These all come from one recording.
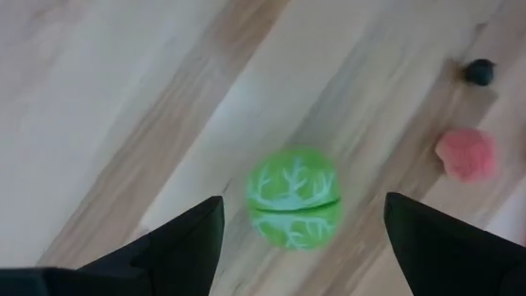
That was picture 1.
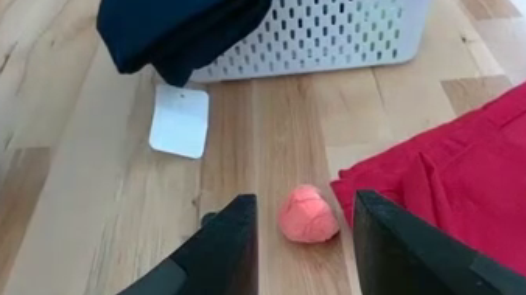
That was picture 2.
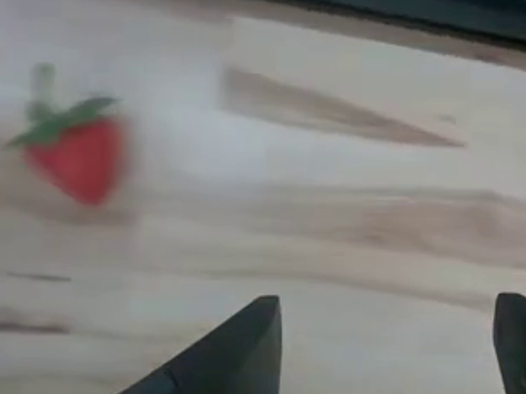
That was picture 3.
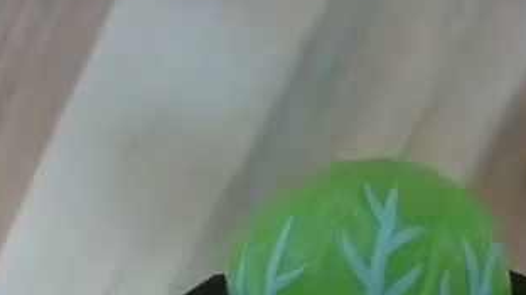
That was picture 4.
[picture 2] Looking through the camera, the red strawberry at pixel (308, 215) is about 26 centimetres away.
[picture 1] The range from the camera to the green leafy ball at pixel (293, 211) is 14 centimetres.
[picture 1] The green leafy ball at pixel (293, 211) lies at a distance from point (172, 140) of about 9 centimetres.
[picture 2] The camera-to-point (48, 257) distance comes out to 27 centimetres.
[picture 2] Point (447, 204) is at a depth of 25 centimetres.
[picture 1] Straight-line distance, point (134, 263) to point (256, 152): 12 centimetres.
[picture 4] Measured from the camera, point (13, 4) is 14 centimetres away.
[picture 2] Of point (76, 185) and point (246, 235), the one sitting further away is point (76, 185).
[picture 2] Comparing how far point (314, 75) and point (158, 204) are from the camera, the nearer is point (158, 204).
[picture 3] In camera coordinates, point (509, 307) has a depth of 9 centimetres.
